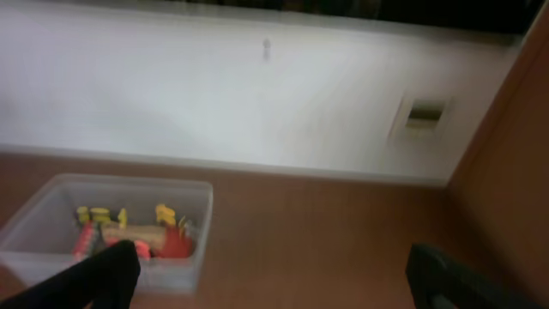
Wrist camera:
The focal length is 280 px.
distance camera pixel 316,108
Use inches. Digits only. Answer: 27.8
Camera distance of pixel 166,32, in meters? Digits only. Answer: 0.604
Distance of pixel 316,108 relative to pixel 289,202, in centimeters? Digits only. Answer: 24.6
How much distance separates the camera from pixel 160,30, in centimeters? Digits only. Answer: 60.2
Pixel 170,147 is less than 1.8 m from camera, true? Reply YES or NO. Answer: YES.
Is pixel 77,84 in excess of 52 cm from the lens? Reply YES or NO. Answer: YES.
